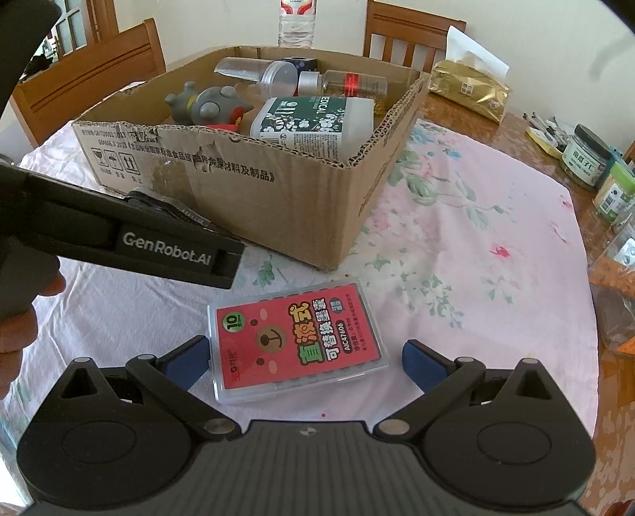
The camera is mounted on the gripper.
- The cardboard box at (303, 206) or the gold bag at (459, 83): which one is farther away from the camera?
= gold bag
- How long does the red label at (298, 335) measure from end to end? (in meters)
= 0.079
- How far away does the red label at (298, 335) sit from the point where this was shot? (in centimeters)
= 14.8
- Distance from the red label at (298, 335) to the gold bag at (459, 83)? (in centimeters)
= 45.7
